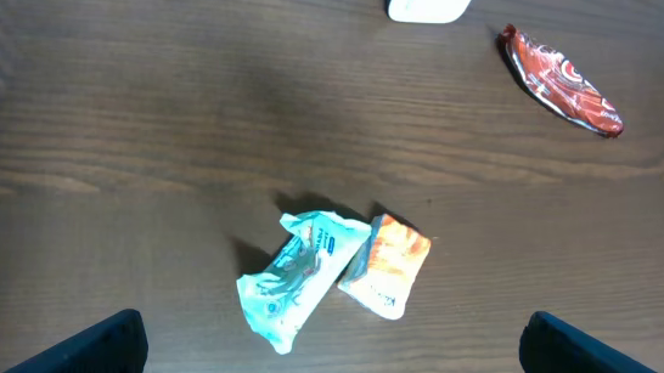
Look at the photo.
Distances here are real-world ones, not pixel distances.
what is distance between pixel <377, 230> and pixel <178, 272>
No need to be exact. I get 17cm.
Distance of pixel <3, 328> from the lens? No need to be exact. 28cm or so.
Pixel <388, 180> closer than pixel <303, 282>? Nope.
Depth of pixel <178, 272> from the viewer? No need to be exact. 32cm.
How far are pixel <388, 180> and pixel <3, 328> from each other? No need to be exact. 33cm or so.
